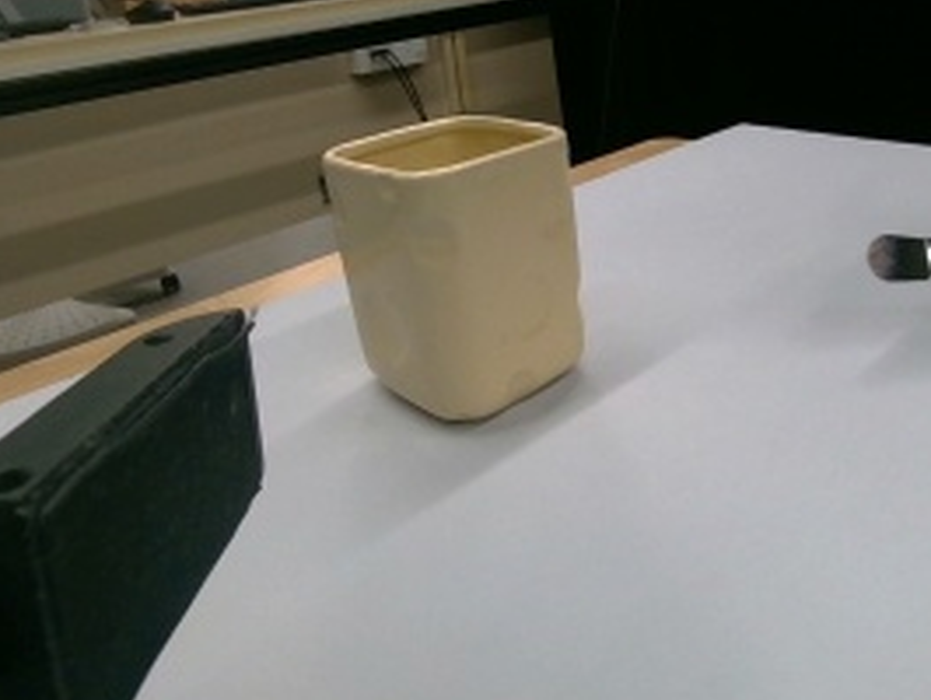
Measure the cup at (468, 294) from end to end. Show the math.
Physical size ≈ 13.7 cm
Edge pixels: (439, 119), (488, 416)
Size in the image = √((488 − 439)² + (416 − 119)²) = 301 px
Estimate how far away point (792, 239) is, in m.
0.46
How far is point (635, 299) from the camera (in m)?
0.41
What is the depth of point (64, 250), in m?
1.32
